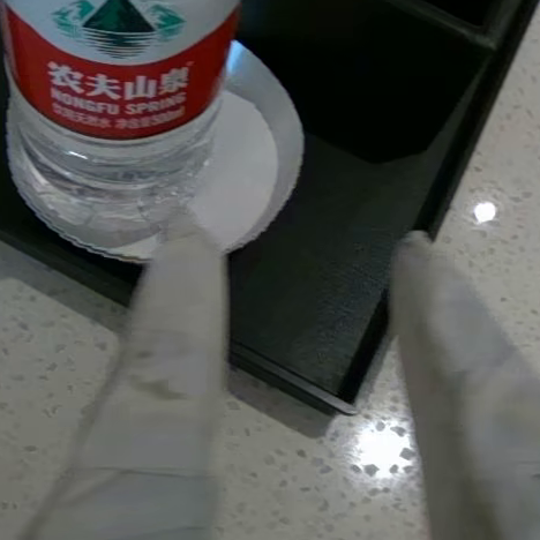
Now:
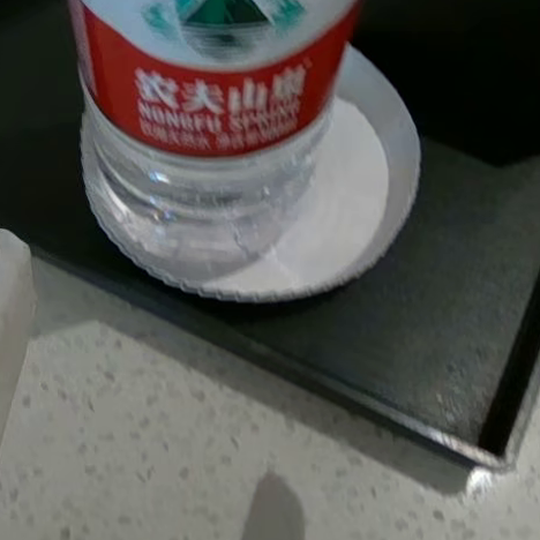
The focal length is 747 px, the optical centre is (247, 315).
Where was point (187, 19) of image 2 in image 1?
[87, 22]
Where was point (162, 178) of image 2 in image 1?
[73, 153]
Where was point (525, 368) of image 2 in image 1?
[381, 333]
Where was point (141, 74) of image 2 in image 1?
[53, 65]
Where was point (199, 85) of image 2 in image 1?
[100, 78]
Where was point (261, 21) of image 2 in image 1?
[147, 29]
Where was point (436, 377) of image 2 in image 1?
[306, 338]
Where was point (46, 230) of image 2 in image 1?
out of view
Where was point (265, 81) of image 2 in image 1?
[155, 77]
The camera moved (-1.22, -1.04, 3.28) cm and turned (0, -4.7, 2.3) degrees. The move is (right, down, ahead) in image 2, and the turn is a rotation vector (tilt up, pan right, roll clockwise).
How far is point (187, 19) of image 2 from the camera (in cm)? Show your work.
In image 1: (87, 22)
Lens distortion: small
With the camera's turn undone = (87, 22) rotated by (0, 4.7, -2.3) degrees = (139, 32)
Disparity in x = 139 - 187 = -48 px
Pixels from centre = 139 - 247 = -108 px
Depth = (focal length * move right - pixels from centre * move ahead) / disparity = (747 * (-1.22) - (-108) * 3.28) / (-48) = (-911.34 - (-354.24)) / (-48) = -557.1 / (-48) = 11.6 cm
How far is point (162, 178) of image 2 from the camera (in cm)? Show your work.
In image 1: (73, 153)
Lens distortion: small
With the camera's turn undone = (73, 153) rotated by (0, 4.7, -2.3) degrees = (130, 161)
Disparity in x = 130 - 162 = -32 px
Pixels from centre = 130 - 247 = -117 px
Depth = (focal length * move right - pixels from centre * move ahead) / disparity = (747 * (-1.22) - (-117) * 3.28) / (-32) = (-911.34 - (-383.76)) / (-32) = -527.58 / (-32) = 16.5 cm
